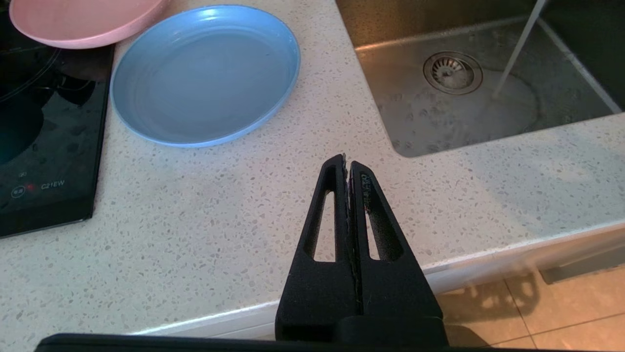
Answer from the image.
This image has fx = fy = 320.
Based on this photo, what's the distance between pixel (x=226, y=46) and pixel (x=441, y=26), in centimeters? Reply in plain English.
The segment joining pixel (x=226, y=46) and pixel (x=441, y=26) has a length of 48.7 cm.
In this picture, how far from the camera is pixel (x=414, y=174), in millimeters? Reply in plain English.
The distance between the lens and pixel (x=414, y=174) is 290 mm.
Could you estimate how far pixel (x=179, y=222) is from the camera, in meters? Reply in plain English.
The depth of pixel (x=179, y=222) is 0.283 m.
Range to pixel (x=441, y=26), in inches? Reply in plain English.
The depth of pixel (x=441, y=26) is 26.0 in.
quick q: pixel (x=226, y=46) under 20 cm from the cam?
no
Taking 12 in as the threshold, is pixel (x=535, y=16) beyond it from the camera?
yes
